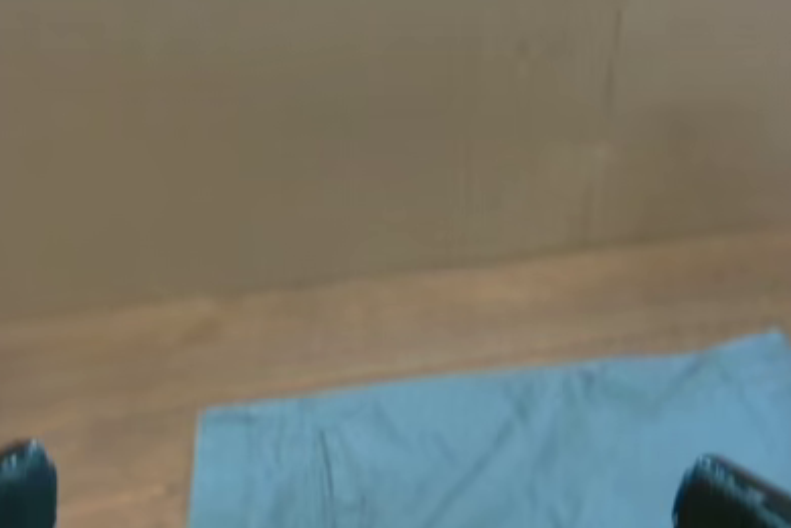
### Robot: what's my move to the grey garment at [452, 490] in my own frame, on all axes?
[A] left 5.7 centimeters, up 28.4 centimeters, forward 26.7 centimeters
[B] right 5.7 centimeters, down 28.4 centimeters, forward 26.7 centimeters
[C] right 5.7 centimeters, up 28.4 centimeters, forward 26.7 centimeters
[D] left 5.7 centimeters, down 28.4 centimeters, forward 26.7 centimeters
[B]

